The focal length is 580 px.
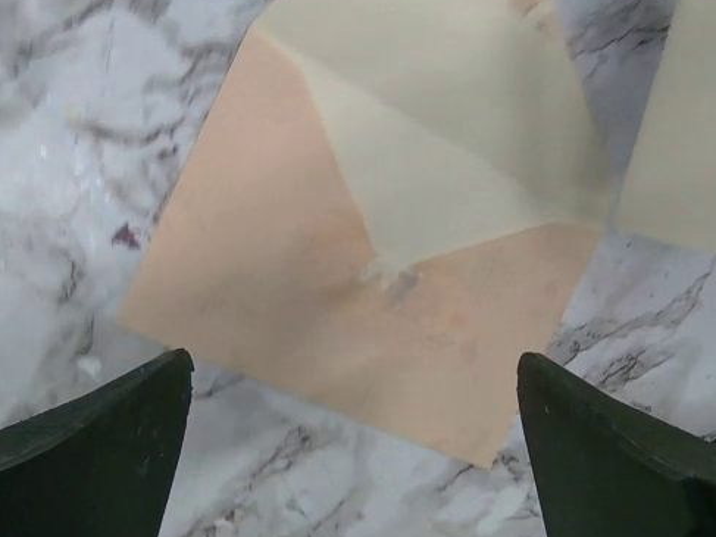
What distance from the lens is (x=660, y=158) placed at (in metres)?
0.176

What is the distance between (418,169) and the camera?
220 mm

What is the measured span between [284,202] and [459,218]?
0.069 meters

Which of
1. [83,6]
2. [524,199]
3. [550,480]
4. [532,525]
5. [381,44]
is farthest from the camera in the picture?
[532,525]

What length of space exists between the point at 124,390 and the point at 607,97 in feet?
0.706

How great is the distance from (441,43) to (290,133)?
0.218 ft

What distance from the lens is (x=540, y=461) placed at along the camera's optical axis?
0.414 ft

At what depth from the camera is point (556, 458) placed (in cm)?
11.4

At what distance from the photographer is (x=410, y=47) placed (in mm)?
214

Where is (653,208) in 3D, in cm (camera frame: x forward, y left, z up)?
(18.5, -9.7, 2.0)

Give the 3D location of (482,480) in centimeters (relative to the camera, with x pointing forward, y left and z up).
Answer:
(24.5, -5.4, -9.2)

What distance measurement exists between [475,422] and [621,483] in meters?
0.160

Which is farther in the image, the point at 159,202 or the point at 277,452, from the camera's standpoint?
the point at 277,452

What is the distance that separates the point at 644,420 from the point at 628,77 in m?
0.188

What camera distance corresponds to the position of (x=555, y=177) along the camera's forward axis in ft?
0.771

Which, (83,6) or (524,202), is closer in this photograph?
(83,6)

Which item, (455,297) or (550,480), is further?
(455,297)

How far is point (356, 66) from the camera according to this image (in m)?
0.210

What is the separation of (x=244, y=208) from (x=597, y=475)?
149mm

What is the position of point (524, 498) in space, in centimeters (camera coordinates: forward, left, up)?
(25.2, -7.5, -10.3)

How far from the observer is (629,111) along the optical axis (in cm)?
24.0

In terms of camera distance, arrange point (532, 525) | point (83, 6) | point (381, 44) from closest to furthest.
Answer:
point (83, 6), point (381, 44), point (532, 525)

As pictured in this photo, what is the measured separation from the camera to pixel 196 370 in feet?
0.684
